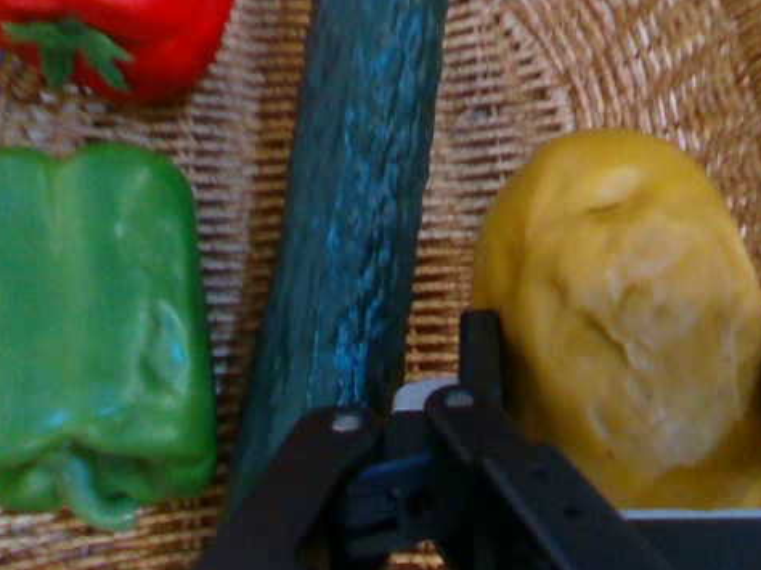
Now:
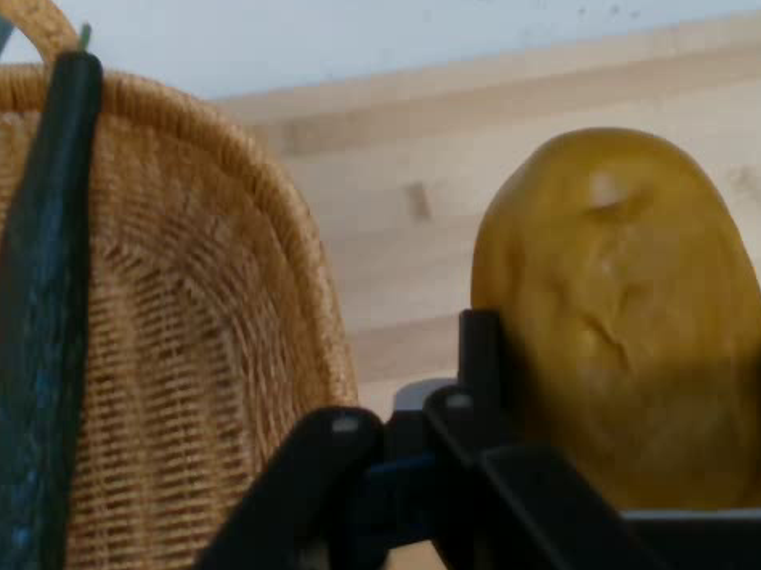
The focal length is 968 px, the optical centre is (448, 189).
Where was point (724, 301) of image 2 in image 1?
moved
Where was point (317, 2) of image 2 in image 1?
out of view
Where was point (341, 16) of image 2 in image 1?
out of view
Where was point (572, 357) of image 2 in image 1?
moved
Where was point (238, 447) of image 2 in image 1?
hidden
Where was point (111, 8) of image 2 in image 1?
out of view
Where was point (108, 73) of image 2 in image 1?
out of view
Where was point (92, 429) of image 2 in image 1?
hidden
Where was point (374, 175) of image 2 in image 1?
out of view
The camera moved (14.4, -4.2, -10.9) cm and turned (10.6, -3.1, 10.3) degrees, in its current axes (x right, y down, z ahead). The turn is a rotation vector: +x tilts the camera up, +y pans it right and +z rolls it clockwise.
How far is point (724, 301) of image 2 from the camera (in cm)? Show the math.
Same point in image 1: it moved, so can't triangulate
Depth ≈ 16.6 cm
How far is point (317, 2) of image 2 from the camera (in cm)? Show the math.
Same point in image 1: out of view, so can't triangulate
Depth ≈ 53.0 cm
